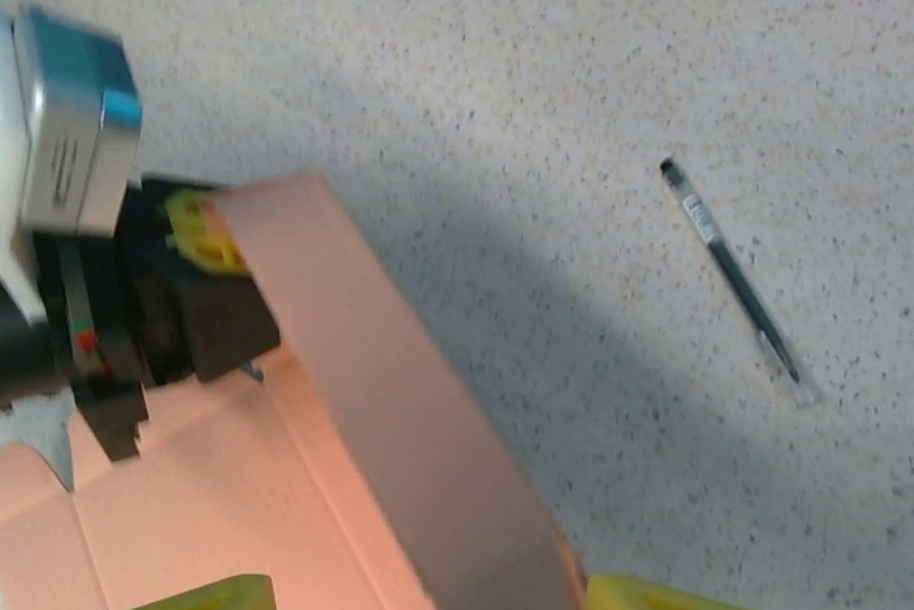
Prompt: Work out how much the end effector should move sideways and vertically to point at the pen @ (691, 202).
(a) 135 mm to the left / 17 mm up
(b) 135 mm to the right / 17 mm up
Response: (b)

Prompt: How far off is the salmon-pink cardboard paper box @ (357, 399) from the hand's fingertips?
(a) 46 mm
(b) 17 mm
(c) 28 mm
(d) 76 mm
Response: (d)

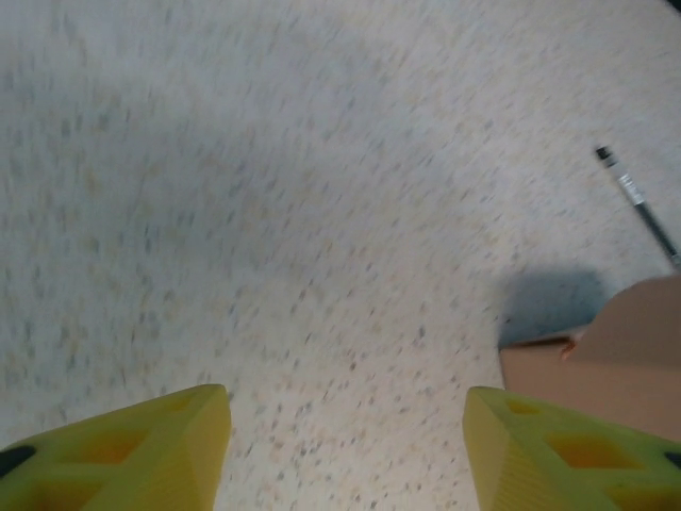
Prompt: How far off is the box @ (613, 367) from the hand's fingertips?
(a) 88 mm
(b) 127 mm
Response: (b)

